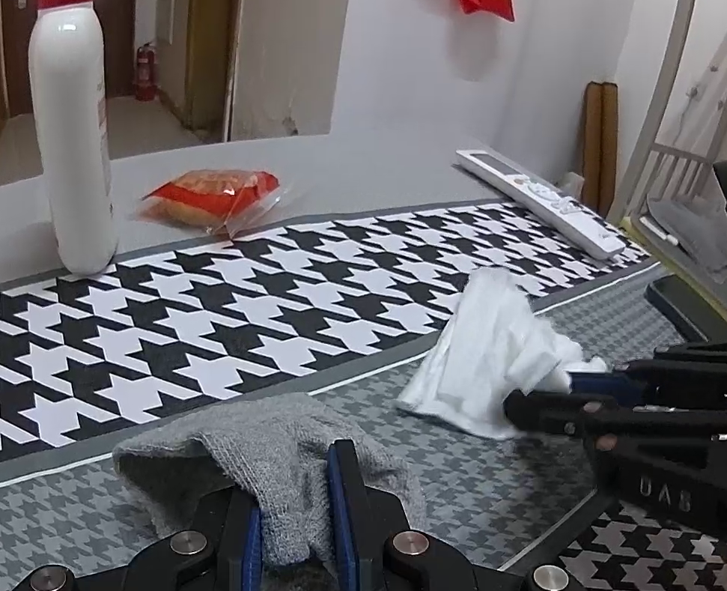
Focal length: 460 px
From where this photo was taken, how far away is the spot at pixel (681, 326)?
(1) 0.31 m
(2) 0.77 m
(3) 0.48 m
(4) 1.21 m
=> 1
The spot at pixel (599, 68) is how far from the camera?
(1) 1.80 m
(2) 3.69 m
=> 1
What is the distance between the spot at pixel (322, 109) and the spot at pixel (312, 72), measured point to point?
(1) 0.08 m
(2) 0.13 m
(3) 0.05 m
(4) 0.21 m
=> 2
